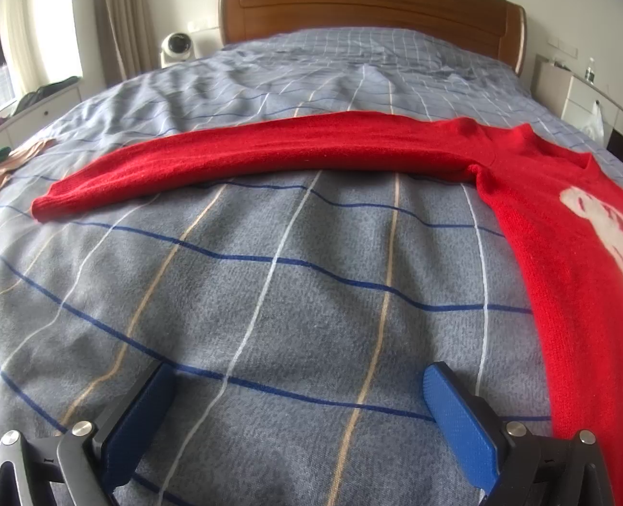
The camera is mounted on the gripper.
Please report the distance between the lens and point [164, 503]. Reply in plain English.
From the lens, point [164, 503] is about 2.1 inches away.
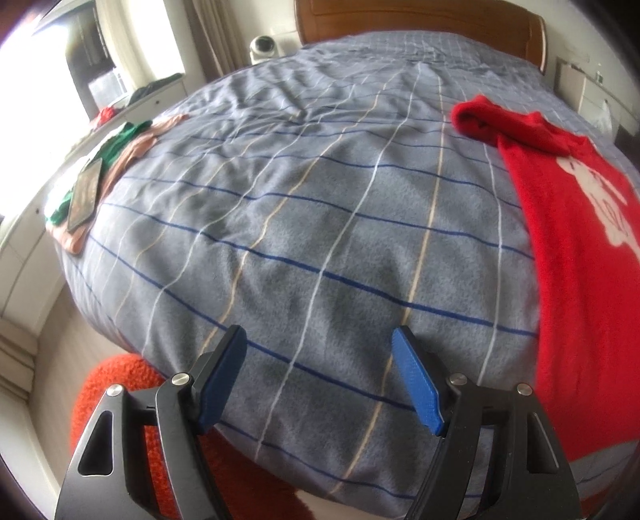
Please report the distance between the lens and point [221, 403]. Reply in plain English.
From the lens, point [221, 403] is about 2.9 inches away.
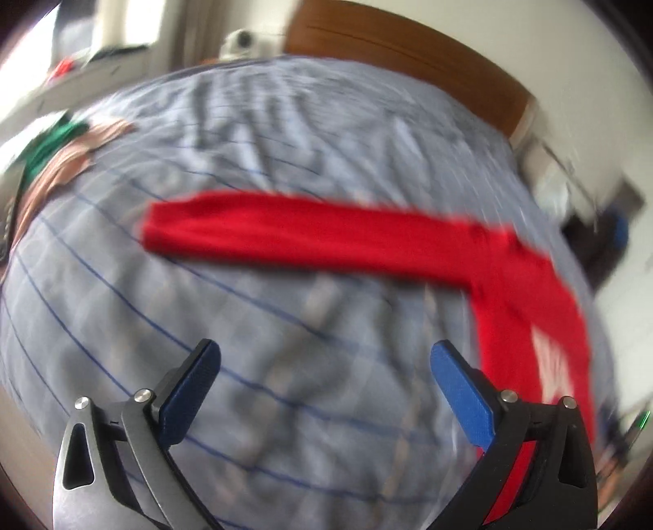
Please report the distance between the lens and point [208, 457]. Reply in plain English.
From the lens, point [208, 457] is about 4.2 inches away.
